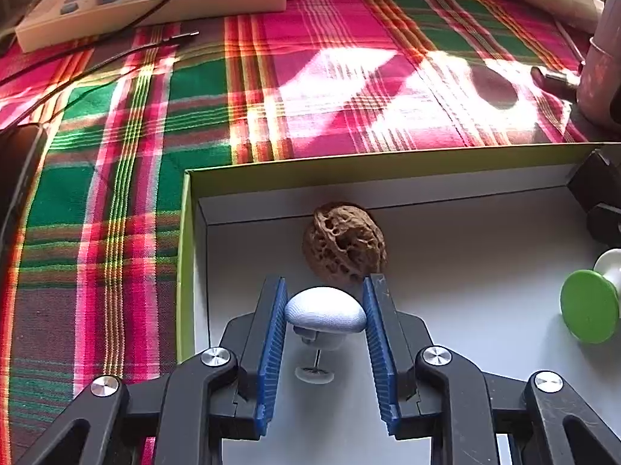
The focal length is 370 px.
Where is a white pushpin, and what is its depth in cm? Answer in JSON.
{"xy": [322, 315], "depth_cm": 10.6}
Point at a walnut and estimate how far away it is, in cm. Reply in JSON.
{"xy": [345, 248], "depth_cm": 12.3}
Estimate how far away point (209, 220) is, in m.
0.146
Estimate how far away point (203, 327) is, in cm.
11.6
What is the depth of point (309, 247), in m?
0.129
